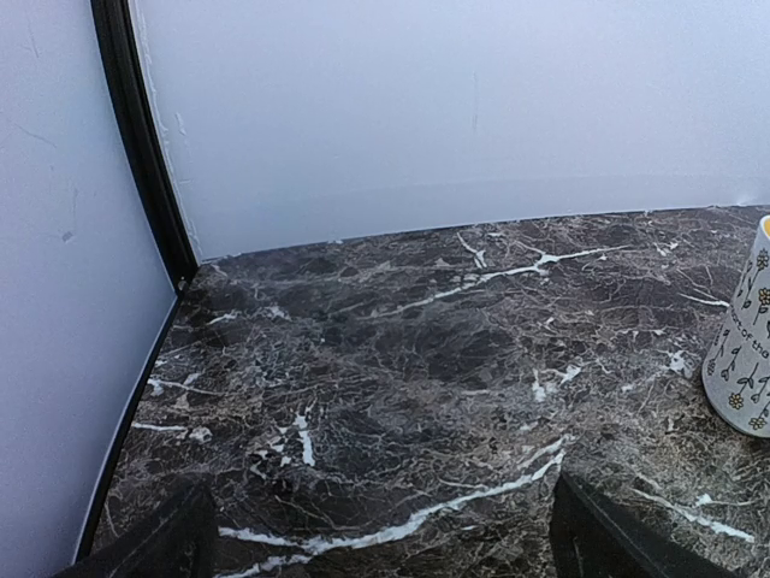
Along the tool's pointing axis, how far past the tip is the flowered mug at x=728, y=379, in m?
0.084 m.
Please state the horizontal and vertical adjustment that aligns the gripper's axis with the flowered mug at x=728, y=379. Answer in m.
Right: 0.211 m; down: 0.037 m.
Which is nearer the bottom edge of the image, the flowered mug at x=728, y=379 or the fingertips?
The fingertips.
